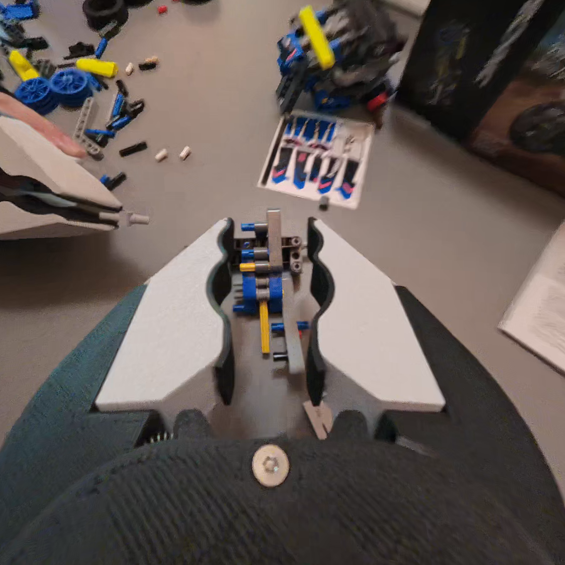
<question>Under 6 cm from the camera, the spot at (344,407)?</question>
<answer>no</answer>
<question>Looking at this photo, what's the depth of the spot at (9,106) in centimetres? Just the number.</question>
<answer>16.8</answer>
<question>The spot at (213,122) from the spot at (227,434), distance in centimetres? Just the number.</question>
<answer>24.0</answer>
<question>For this image, determine the depth of the spot at (513,197). (in centimetres) Just the number.</question>
<answer>23.4</answer>
<question>the spot at (550,370) further than 30 cm from cam</question>
<answer>no</answer>
<question>camera to the spot at (227,434) distance pls
(in centimetres) Just the number.</question>
<answer>19.4</answer>
